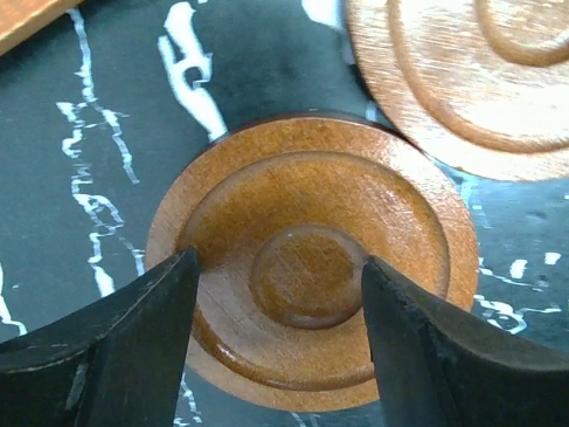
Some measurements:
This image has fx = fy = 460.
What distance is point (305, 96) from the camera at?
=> roughly 0.14 meters
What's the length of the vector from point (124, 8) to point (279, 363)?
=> roughly 0.13 meters
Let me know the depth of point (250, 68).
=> roughly 0.14 meters
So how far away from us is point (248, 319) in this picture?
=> roughly 0.16 meters
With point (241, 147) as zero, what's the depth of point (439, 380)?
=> roughly -0.06 meters
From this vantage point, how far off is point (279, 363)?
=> roughly 0.17 meters
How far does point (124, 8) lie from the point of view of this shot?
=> roughly 0.13 meters
